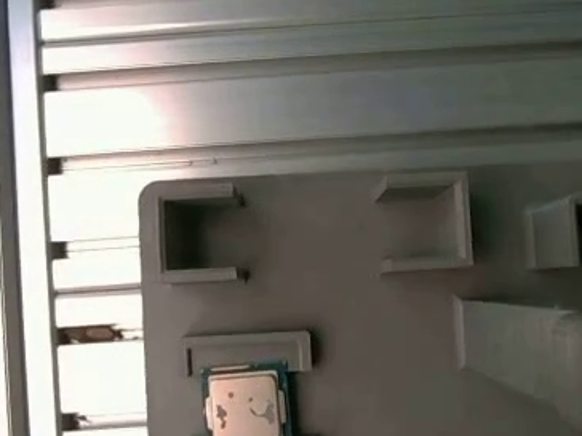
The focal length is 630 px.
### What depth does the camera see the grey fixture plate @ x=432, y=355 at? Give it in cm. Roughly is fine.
From the viewpoint of this photo, the grey fixture plate @ x=432, y=355 is 28 centimeters away.

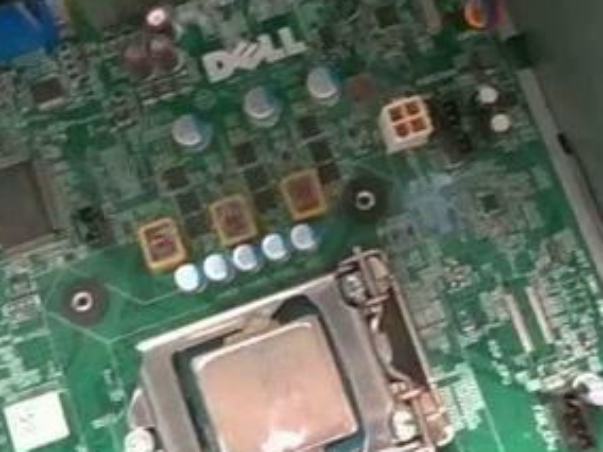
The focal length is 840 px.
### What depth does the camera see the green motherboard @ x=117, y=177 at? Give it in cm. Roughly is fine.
From the viewpoint of this photo, the green motherboard @ x=117, y=177 is 21 centimeters away.

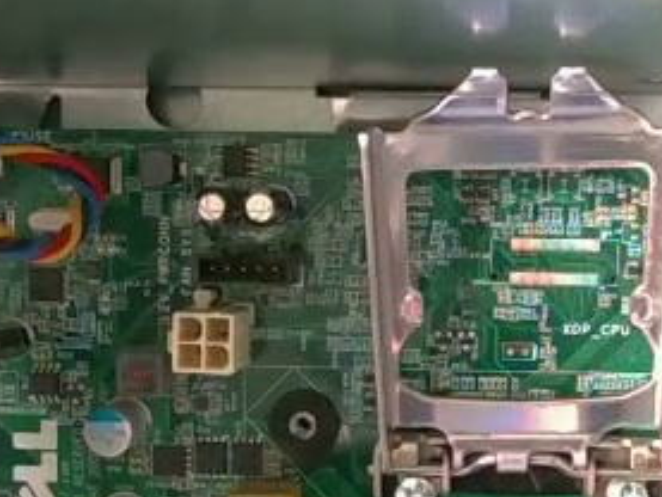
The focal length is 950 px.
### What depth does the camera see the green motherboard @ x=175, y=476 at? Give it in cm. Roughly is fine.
From the viewpoint of this photo, the green motherboard @ x=175, y=476 is 16 centimeters away.

